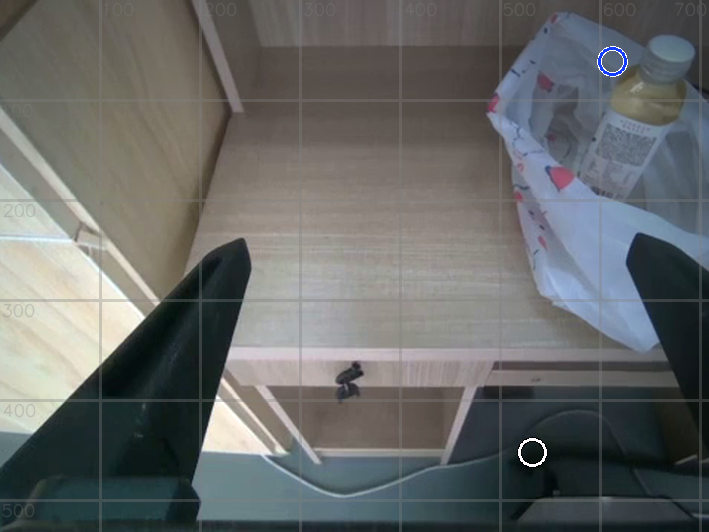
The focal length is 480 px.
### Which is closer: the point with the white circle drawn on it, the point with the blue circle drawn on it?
The point with the blue circle drawn on it

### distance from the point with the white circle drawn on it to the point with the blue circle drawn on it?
Approx. 83.4 cm

